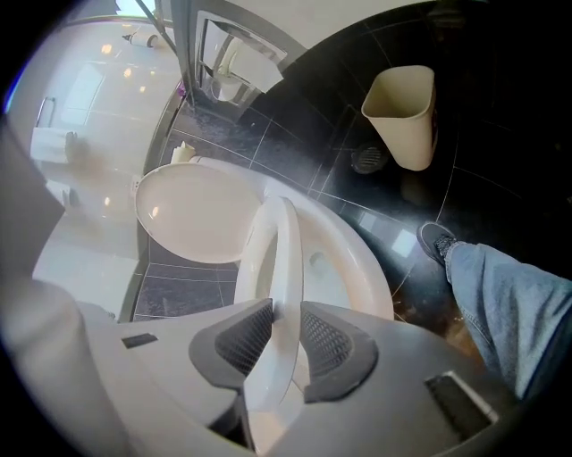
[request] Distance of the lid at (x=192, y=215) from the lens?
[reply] 40.9 centimeters
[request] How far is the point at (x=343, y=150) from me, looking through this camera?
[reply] 69.6 centimeters
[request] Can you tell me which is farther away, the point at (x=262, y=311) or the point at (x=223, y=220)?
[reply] the point at (x=223, y=220)
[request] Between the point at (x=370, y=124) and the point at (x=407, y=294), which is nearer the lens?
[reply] the point at (x=407, y=294)
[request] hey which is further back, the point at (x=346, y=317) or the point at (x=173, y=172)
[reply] the point at (x=173, y=172)
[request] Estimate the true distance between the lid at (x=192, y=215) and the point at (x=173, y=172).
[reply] 15.4 centimeters
